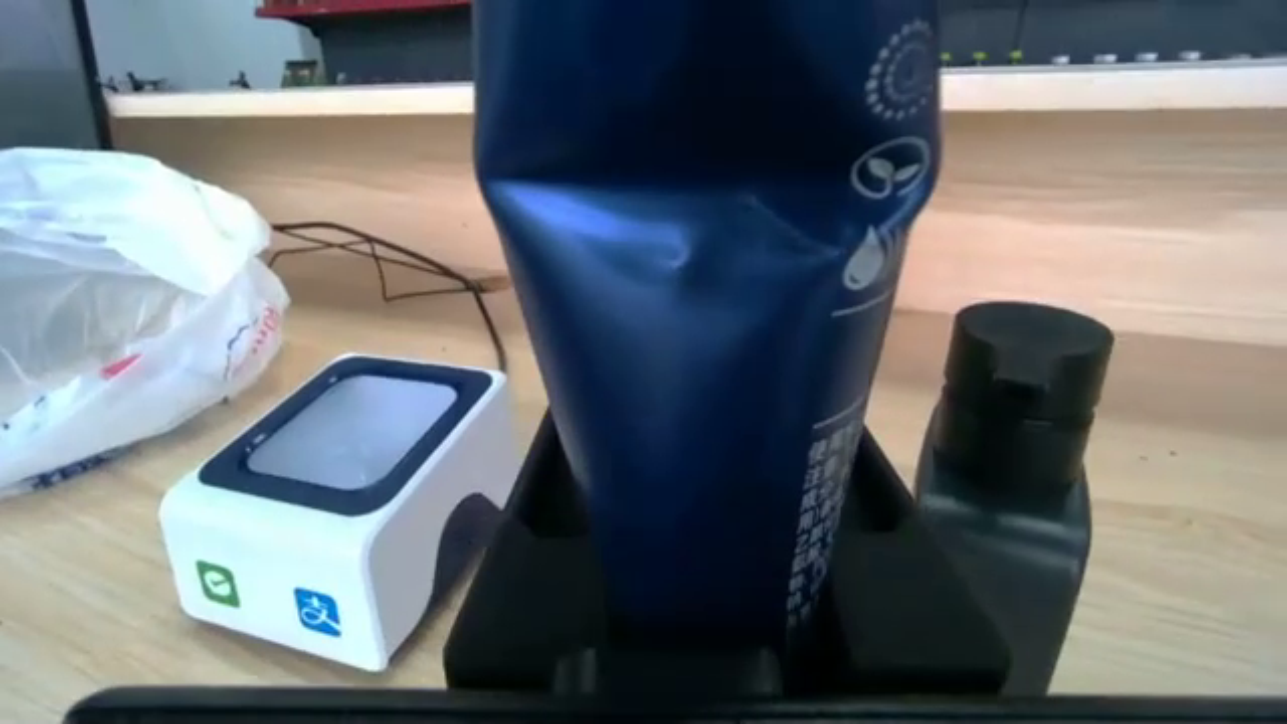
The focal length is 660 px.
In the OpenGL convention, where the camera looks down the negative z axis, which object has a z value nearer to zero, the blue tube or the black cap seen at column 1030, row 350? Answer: the blue tube
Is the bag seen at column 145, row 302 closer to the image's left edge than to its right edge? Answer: yes
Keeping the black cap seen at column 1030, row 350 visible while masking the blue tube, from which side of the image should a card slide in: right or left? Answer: left
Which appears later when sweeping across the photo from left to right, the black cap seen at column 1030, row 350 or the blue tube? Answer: the black cap
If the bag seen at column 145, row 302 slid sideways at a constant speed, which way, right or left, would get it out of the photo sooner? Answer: left
